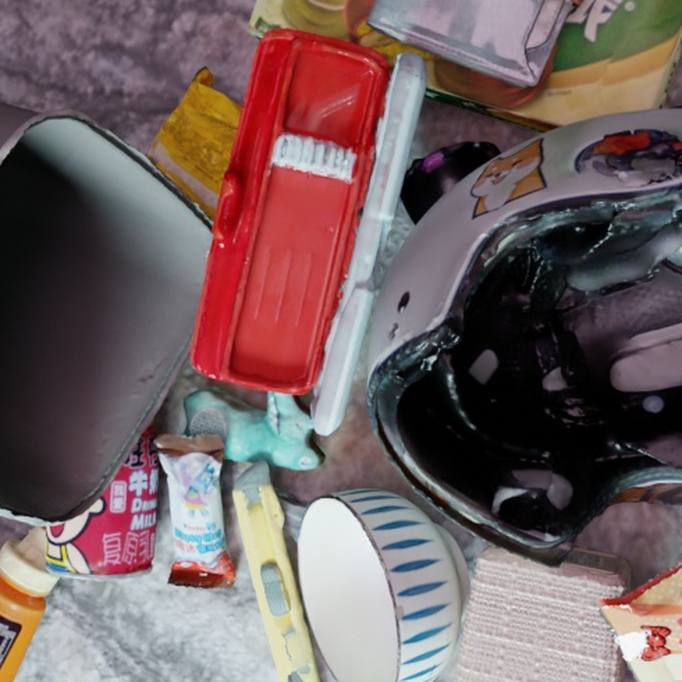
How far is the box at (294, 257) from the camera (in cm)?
67.6
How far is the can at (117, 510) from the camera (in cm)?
77.8
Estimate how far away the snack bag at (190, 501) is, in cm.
77.1
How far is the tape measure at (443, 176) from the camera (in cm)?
73.4
